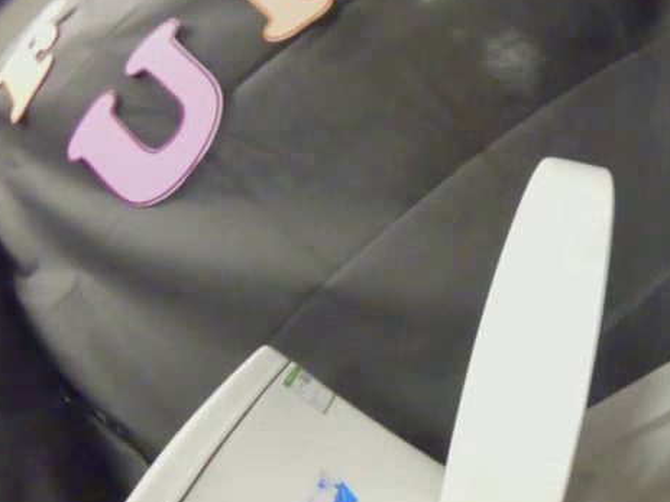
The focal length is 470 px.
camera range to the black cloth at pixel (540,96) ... 63.8 centimeters
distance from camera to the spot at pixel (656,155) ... 59.6 centimeters
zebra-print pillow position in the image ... no zebra-print pillow visible
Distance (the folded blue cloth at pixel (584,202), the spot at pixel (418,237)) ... can't see any folded blue cloth
